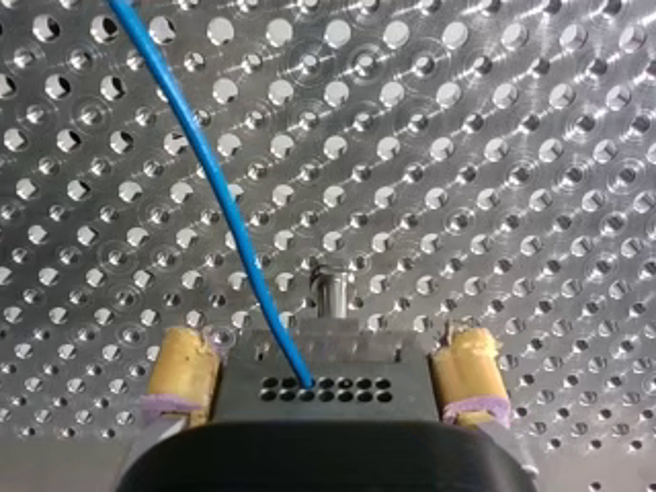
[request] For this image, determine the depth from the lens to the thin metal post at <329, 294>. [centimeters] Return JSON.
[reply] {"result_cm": 24.7}
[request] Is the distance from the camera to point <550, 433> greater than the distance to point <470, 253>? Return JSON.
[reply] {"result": true}
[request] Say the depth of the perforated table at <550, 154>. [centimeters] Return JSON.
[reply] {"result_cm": 23.3}
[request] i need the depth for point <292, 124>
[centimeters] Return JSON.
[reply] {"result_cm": 22.6}
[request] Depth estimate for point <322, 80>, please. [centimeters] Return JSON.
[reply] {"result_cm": 21.9}
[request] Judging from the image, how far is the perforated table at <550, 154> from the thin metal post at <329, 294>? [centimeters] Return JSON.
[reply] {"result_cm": 9.9}
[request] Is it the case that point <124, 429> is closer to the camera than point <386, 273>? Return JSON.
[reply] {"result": false}
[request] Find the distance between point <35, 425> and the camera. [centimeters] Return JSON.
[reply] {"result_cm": 29.8}
